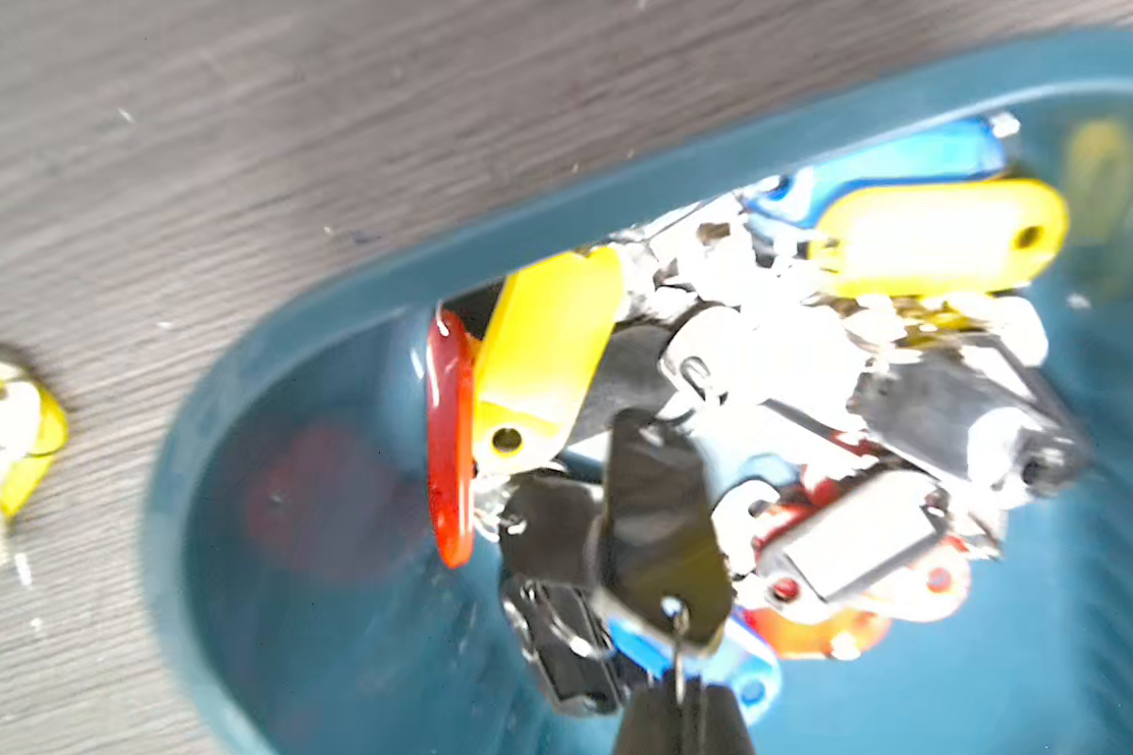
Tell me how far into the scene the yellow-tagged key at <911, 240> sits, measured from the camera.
0.126 metres

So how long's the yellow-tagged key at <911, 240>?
0.047 metres

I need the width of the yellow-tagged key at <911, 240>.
0.020 metres

